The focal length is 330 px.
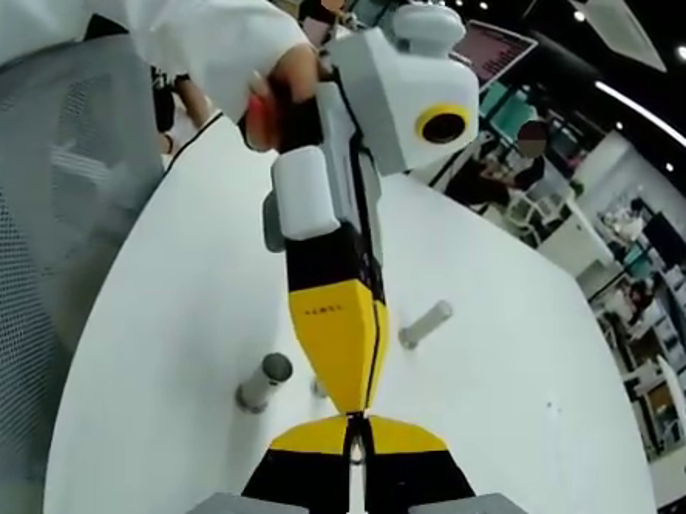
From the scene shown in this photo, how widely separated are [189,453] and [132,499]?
55mm

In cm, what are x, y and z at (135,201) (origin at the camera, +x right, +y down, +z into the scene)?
(-21.8, -6.1, 29.2)

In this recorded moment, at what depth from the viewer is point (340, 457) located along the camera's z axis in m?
0.075

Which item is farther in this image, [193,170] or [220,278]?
[193,170]

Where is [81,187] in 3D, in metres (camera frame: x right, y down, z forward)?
(-0.230, -0.065, 0.216)

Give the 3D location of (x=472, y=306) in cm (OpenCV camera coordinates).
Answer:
(19.3, 7.2, 45.9)

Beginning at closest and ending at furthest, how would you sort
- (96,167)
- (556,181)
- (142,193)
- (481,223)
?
(96,167) < (142,193) < (481,223) < (556,181)

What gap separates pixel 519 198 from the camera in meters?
2.253

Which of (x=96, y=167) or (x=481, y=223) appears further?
(x=481, y=223)

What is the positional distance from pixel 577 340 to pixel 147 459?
833 millimetres

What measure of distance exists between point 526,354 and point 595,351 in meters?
0.436

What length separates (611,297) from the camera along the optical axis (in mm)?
3065

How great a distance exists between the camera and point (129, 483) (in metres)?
0.134

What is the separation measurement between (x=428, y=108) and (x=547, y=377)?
50.9 cm

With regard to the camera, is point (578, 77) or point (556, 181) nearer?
point (578, 77)

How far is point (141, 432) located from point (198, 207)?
0.232 m

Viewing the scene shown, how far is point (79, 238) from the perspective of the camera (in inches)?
8.69

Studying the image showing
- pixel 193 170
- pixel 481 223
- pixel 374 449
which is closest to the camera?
pixel 374 449

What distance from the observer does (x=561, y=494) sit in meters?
0.283

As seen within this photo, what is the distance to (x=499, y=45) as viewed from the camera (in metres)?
0.580

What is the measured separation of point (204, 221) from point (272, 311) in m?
0.119

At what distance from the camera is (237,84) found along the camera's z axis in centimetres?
15.6

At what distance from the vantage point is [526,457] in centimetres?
30.5
